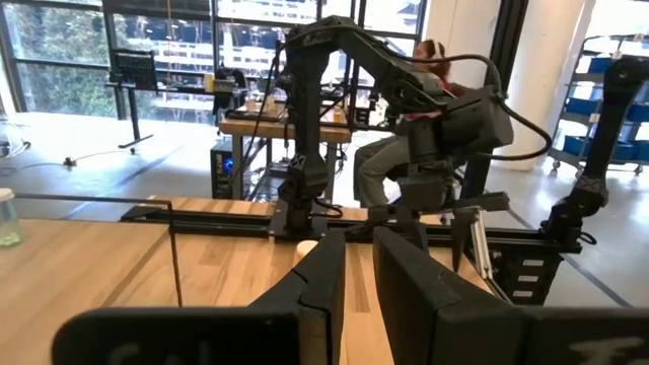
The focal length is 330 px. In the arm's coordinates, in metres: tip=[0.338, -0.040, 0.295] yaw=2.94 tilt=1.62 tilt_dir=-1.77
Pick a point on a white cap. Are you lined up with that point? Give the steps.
White cap: at (7, 196)
Spot straight below the gripper: below the image
Error right in the image ~ -0.343 m
Error up in the image ~ 0.226 m
Image right, in the arm's axes = (cos(yaw), sin(yaw)) = (cos(2.94), sin(2.94)) = (-0.980, 0.200)
Image up, in the arm's axes = (-sin(yaw), cos(yaw)) = (-0.200, -0.980)
Move = error right * image right + error up * image up = -0.343 * (-0.980, 0.200) + 0.226 * (-0.200, -0.980) = (0.291, -0.290) m
Goal = tip + move = (0.338, -0.040) + (0.291, -0.290) = (0.629, -0.330) m
Distance to move = sqrt(0.291**2 + (-0.290)**2) = 0.411 m
Lined up (within 0.02 m)? 0.411 >= 0.02, so no
